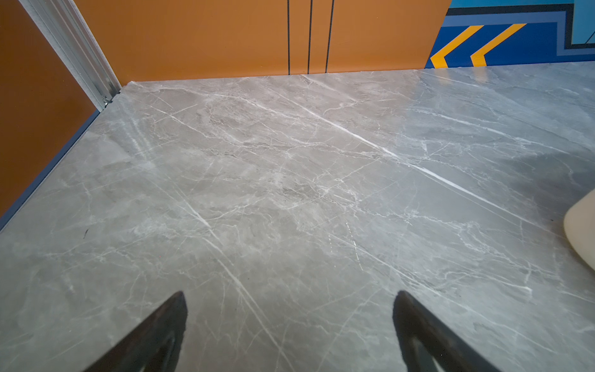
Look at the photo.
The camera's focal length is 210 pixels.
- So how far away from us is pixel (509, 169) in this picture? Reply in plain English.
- Around 24 centimeters.
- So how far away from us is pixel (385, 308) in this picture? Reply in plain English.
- Around 15 centimeters.
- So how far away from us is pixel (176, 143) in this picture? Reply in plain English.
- Around 26 centimeters.
